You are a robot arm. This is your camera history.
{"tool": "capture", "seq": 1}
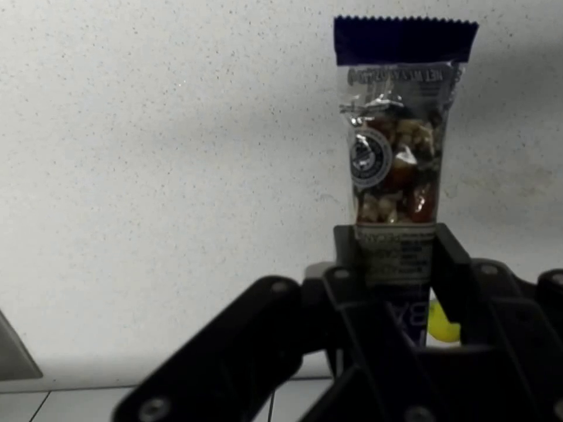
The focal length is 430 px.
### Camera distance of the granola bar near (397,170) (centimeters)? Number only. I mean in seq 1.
13.9

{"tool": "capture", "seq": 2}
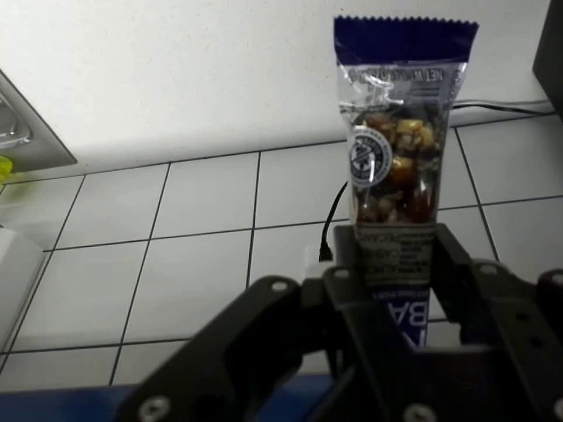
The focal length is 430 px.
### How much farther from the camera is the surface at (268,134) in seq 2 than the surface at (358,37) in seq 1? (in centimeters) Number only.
75.2

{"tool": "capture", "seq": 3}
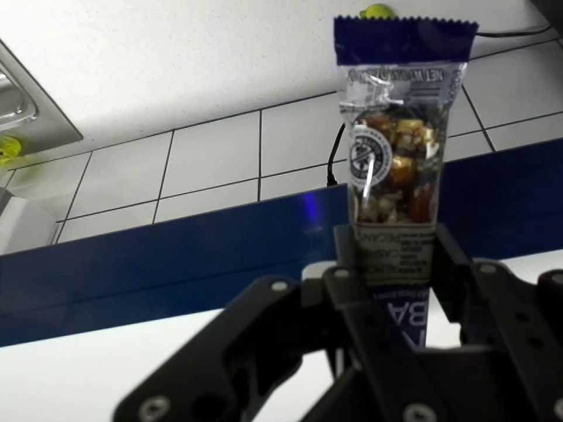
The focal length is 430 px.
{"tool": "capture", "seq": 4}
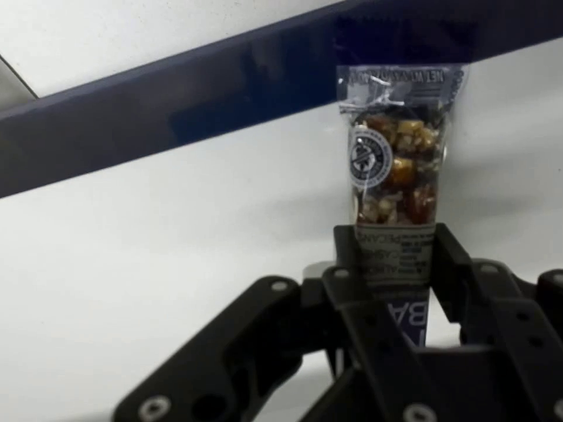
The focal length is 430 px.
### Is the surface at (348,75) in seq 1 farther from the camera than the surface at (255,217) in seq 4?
Nope.

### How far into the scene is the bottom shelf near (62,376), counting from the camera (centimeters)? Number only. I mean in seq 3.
30.2

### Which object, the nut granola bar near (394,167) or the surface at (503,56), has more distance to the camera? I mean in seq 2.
surface at (503,56)

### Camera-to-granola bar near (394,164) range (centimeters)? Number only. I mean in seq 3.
13.9

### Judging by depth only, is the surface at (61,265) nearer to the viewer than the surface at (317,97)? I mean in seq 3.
Yep.

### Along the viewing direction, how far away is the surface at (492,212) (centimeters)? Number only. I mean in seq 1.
50.5

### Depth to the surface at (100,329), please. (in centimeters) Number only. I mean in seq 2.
73.6

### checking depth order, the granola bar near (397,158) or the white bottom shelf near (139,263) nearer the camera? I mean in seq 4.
granola bar

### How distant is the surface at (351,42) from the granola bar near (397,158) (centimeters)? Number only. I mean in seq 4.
4.0

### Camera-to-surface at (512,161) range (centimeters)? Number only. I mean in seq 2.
76.6

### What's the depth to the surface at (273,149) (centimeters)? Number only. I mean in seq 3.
83.5

